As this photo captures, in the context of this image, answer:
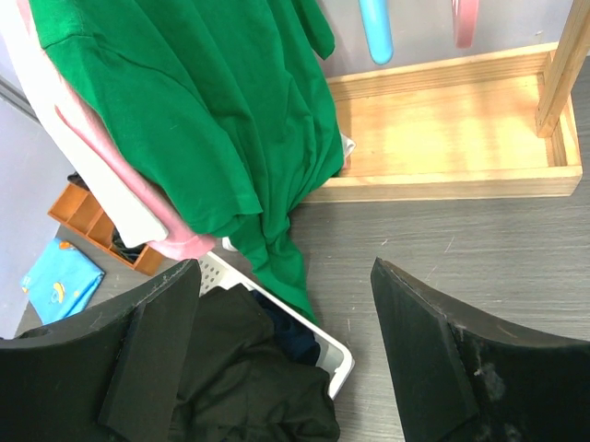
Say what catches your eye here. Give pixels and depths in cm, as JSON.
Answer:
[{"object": "green shirt", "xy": [203, 101], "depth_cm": 32.8}, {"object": "wooden rack", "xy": [442, 138], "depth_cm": 59.1}]

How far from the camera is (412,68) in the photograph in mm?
622

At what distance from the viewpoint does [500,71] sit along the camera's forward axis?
58.7 cm

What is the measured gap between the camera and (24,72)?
242mm

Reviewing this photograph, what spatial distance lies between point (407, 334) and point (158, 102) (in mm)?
247

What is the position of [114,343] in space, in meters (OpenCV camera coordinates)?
(-0.039, 0.026, 0.079)

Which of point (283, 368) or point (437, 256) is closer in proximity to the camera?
point (283, 368)

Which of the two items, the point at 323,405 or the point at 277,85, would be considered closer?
the point at 323,405

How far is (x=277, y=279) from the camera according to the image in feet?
1.653

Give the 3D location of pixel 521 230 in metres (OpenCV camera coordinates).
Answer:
(0.317, 0.008, 0.491)

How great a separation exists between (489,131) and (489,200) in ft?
0.402

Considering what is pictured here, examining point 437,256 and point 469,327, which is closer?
point 469,327

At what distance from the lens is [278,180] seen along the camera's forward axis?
19.71 inches

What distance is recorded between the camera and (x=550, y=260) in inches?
18.24

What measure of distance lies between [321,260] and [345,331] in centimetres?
11.8

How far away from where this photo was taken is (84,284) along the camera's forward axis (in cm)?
73.2

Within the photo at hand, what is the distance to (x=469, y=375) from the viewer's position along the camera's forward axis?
0.231 feet

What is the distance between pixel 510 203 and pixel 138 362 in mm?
551
